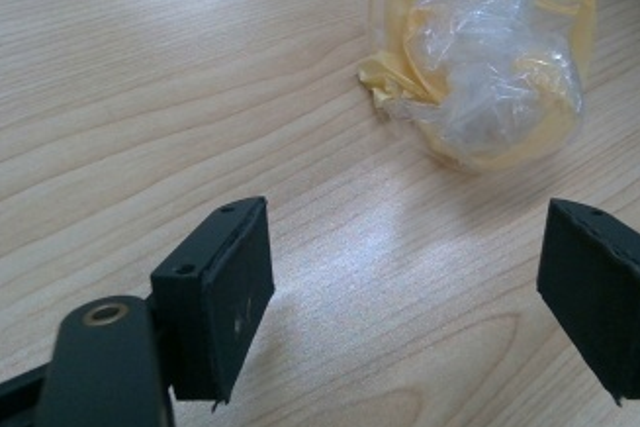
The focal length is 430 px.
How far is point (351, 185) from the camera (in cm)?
14.7
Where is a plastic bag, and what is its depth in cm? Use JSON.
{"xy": [470, 71], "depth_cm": 14.1}
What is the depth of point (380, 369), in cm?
12.0
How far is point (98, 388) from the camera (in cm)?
5.4
